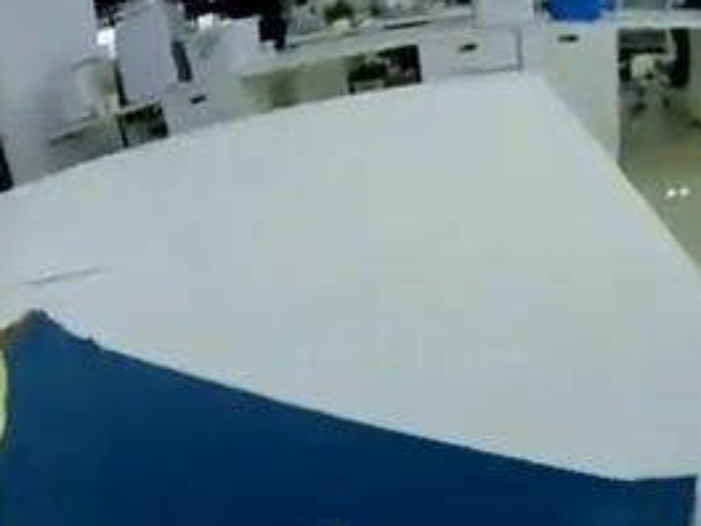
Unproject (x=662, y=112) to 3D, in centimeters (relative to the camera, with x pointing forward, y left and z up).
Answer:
(315.6, -196.7, 101.6)

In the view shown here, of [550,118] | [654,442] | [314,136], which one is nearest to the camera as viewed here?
[654,442]

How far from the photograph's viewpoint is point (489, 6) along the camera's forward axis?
206.7cm

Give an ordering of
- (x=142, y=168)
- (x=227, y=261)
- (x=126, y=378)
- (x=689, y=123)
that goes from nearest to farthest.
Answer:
(x=126, y=378) → (x=227, y=261) → (x=142, y=168) → (x=689, y=123)

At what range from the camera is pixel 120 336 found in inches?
14.19

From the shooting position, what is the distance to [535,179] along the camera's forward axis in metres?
0.43

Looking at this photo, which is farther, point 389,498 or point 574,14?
point 574,14

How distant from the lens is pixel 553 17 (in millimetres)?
2101

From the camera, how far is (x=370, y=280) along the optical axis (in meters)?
0.34

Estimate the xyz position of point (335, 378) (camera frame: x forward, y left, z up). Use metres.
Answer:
(0.260, 0.008, -0.053)

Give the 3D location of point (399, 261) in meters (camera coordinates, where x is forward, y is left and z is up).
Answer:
(0.355, -0.031, 0.001)

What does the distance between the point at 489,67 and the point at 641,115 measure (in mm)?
1657

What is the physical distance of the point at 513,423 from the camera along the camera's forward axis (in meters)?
0.21

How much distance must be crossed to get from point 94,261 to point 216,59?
6.903 feet

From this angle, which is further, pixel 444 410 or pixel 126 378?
pixel 126 378

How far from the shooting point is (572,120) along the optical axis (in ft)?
1.90

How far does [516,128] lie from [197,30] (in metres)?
2.19

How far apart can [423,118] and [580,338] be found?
20.65 inches

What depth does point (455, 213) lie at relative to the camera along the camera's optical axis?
40.4 cm

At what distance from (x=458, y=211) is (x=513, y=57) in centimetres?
192.9

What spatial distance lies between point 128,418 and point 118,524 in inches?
2.69

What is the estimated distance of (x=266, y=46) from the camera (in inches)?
110.37

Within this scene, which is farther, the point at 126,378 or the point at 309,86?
the point at 309,86
